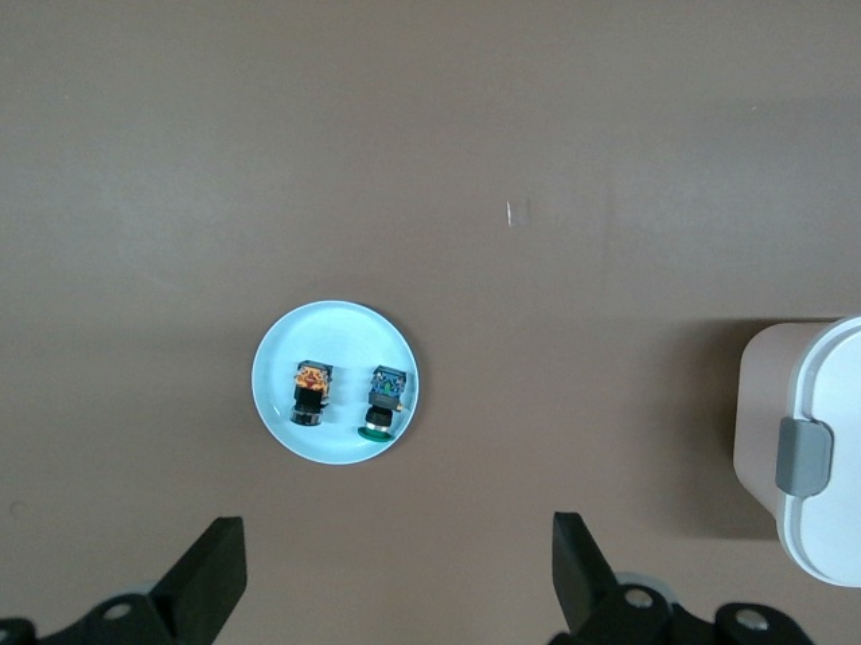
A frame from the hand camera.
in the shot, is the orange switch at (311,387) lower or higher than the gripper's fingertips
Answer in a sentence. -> In the shot, the orange switch at (311,387) appears higher than the gripper's fingertips.
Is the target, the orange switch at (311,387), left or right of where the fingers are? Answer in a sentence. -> From the hand's current position, the orange switch at (311,387) is to the left.
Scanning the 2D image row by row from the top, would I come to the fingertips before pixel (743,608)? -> Yes.
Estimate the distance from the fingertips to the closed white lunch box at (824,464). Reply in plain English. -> Straight-line range from the fingertips to the closed white lunch box at (824,464): 42.4 cm.
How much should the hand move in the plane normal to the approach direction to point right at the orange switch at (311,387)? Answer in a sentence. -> Aligning the claw with the orange switch at (311,387) in the gripper's own frame takes 12.3 cm to the left and 3.6 cm down.
